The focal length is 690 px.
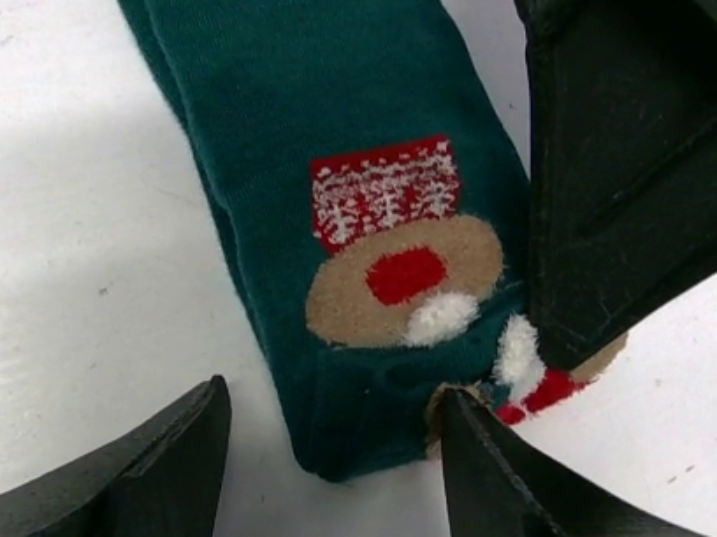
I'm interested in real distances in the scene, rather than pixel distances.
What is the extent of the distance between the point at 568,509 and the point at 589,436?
0.117m

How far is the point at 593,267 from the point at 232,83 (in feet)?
0.303

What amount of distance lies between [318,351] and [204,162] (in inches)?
2.01

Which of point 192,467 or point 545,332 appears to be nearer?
point 192,467

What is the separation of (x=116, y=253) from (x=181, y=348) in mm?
25

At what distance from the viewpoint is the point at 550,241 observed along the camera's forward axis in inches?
5.95

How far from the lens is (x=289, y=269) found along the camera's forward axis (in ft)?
0.518

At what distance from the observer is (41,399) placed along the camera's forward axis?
13.9cm

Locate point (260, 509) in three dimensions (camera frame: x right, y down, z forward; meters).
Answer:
(-0.022, 0.054, 0.150)

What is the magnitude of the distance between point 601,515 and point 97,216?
0.395 feet

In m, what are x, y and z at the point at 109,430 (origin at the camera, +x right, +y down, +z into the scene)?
(-0.052, 0.034, 0.142)

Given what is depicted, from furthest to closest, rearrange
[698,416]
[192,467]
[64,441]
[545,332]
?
1. [698,416]
2. [545,332]
3. [64,441]
4. [192,467]

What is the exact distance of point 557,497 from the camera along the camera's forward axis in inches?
3.37

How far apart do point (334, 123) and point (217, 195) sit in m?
0.034

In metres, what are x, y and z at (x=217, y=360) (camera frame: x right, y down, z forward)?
(-0.032, 0.021, 0.155)

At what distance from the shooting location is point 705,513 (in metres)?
0.200

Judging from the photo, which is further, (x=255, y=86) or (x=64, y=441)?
(x=255, y=86)

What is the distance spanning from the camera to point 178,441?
110 millimetres

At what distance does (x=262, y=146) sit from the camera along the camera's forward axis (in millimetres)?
163

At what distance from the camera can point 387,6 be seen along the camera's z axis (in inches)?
7.22

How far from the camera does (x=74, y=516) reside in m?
0.075

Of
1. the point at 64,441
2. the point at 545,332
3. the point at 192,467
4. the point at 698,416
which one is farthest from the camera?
the point at 698,416

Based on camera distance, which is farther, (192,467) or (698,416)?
(698,416)
